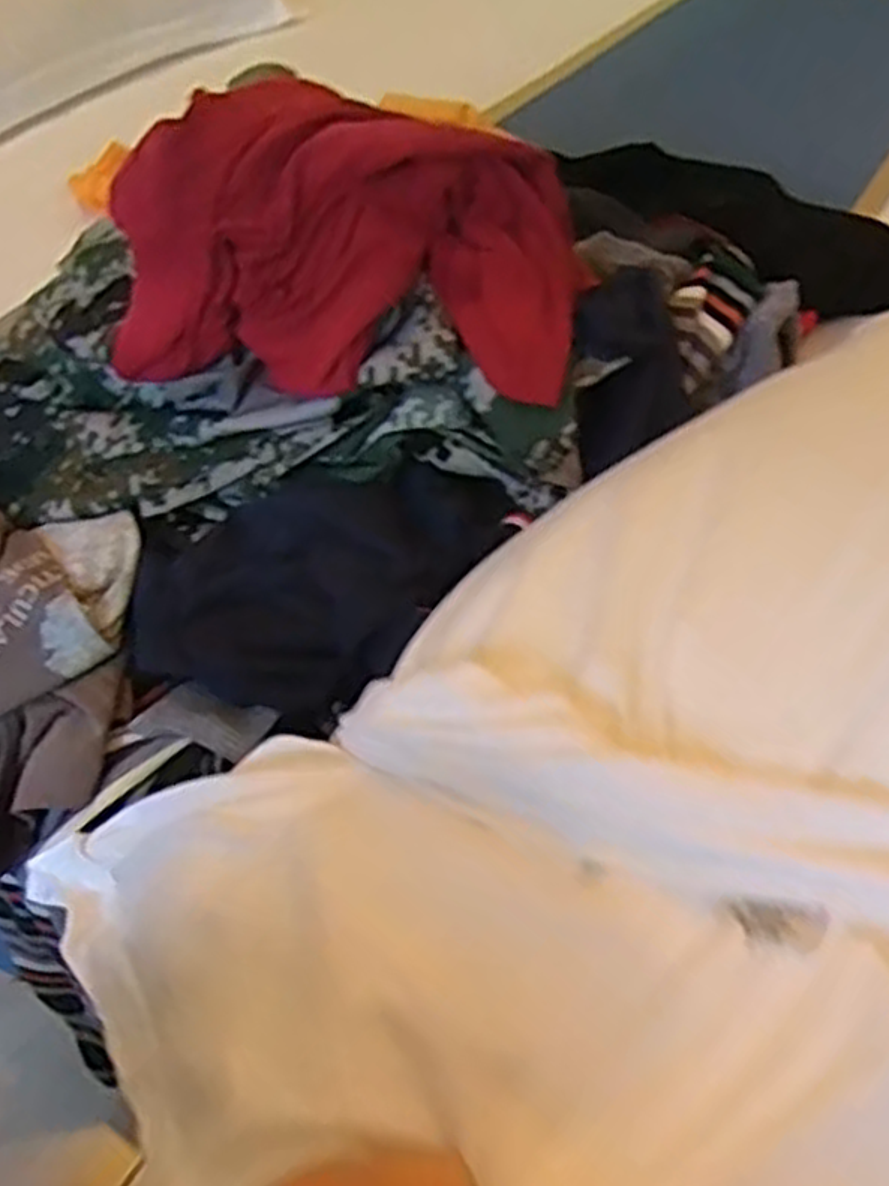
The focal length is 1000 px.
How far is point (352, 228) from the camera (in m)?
0.535
